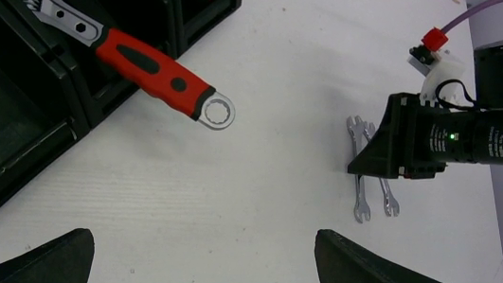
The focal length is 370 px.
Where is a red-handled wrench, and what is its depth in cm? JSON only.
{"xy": [142, 63], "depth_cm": 30.4}
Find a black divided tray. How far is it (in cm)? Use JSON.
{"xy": [8, 92], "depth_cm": 31.1}
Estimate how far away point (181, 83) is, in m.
0.31
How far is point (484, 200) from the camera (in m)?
0.70
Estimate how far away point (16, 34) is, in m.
0.25
